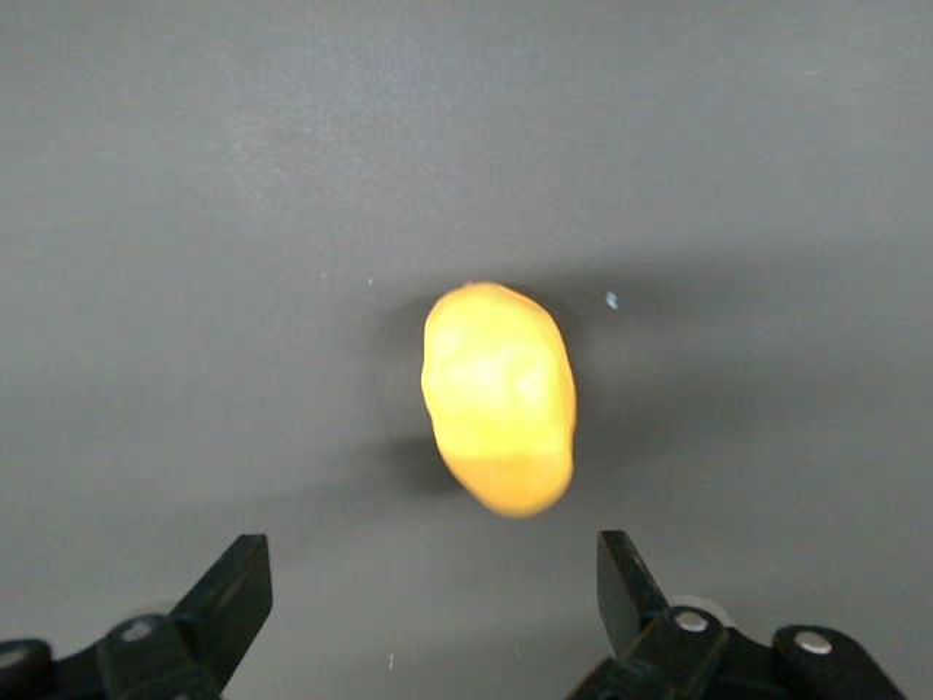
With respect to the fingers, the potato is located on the right.
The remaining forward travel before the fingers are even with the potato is 4 cm.
